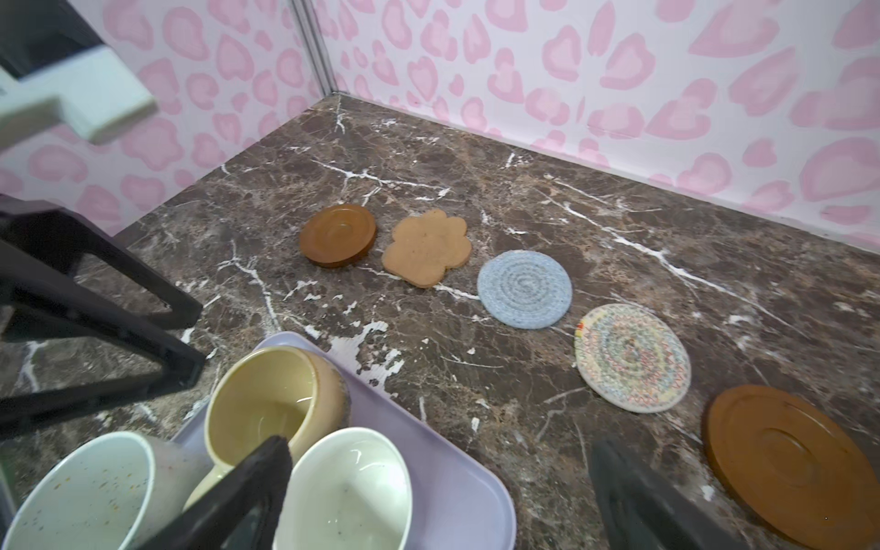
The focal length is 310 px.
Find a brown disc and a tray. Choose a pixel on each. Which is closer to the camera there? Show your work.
Brown disc: pixel (337, 235), depth ≈ 44.4 cm
Tray: pixel (462, 505), depth ≈ 25.6 cm
Depths: 25.6 < 44.4
Closer to the camera: tray
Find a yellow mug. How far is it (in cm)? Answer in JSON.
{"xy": [282, 392], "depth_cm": 28.4}
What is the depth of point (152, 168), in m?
0.570
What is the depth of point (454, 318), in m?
0.360
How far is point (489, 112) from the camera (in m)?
0.572
